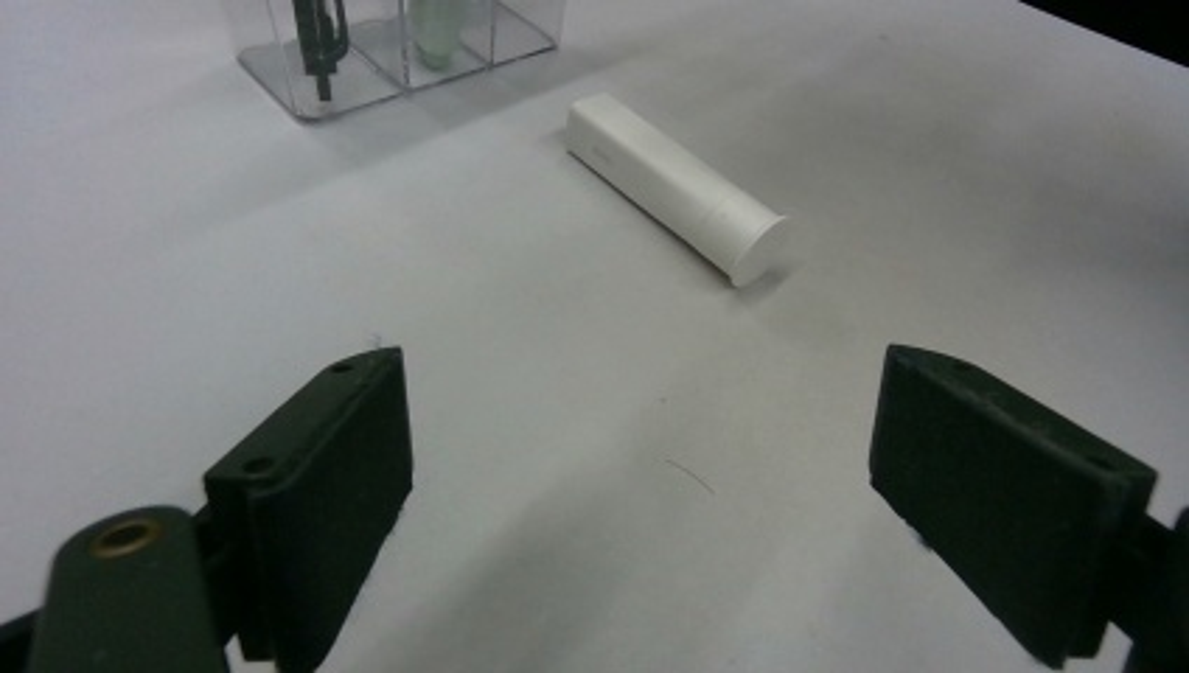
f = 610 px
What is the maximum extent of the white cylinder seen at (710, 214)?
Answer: 0.092 m.
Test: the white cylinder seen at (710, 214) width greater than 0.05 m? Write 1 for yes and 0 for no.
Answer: 0
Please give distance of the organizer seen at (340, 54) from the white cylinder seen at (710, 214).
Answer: 0.139 m.
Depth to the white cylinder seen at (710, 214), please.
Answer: 0.192 m.
